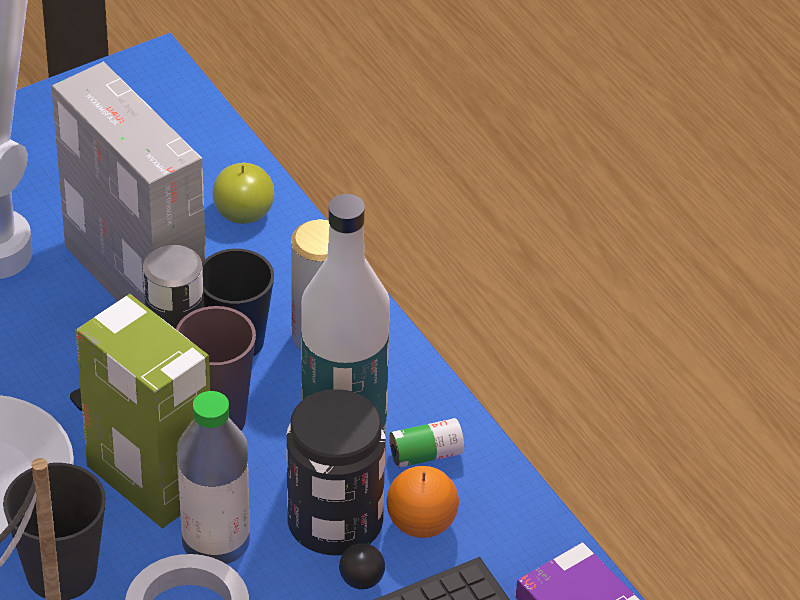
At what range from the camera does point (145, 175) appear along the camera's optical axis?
2.631 metres

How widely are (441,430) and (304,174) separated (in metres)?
1.565

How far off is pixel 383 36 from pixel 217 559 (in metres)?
1.919

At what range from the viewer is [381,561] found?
256.1 centimetres

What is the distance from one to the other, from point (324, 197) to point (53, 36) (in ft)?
1.437

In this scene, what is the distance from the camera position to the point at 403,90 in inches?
170.01

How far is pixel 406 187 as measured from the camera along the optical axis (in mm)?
4177

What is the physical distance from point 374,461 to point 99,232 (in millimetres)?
406

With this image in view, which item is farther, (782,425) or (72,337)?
(782,425)

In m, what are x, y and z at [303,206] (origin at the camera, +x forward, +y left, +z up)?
(2.907, 0.094, 0.091)

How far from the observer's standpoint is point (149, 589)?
2.550m

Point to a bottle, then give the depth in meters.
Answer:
(213, 482), 2.513 meters

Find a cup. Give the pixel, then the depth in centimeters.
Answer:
(240, 286), 276.5 centimeters

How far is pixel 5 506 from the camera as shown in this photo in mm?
2509

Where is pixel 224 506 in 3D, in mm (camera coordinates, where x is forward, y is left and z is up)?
(2539, 150, -176)

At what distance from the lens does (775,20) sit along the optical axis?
444.3 centimetres

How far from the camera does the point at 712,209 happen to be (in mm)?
4159

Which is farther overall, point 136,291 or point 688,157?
point 688,157

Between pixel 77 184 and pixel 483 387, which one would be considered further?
pixel 483 387
